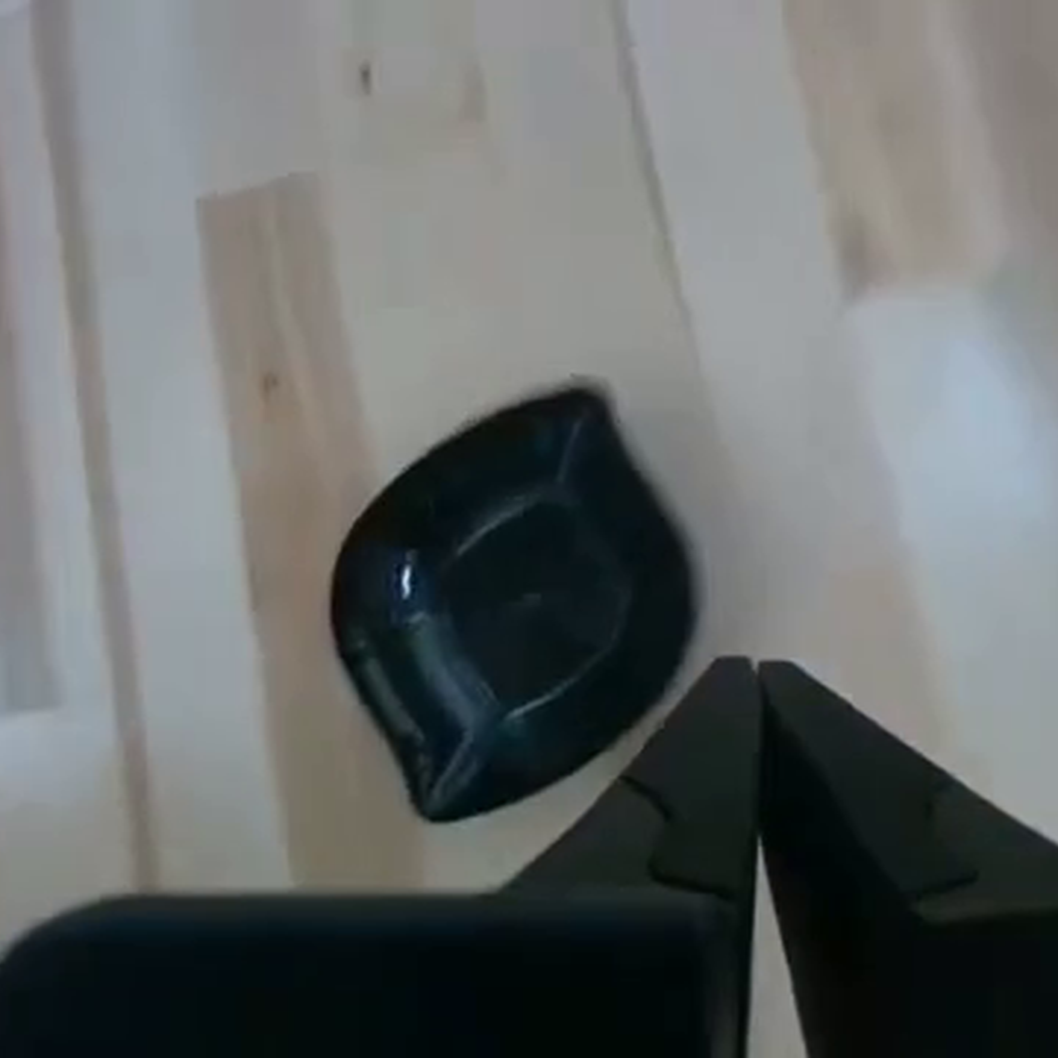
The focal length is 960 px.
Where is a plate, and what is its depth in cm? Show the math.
Location: (512, 603)
Edge pixels: (352, 683), (673, 523)
Apparent size = √((673 - 352)² + (683 - 523)²) = 359 px
True size ≈ 8.9 cm
Distance = focal length · true size / apparent size = 960 · 8.9 / 359 = 23.8 cm
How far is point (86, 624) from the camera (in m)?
0.27
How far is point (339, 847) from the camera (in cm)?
25.7
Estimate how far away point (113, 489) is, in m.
0.28
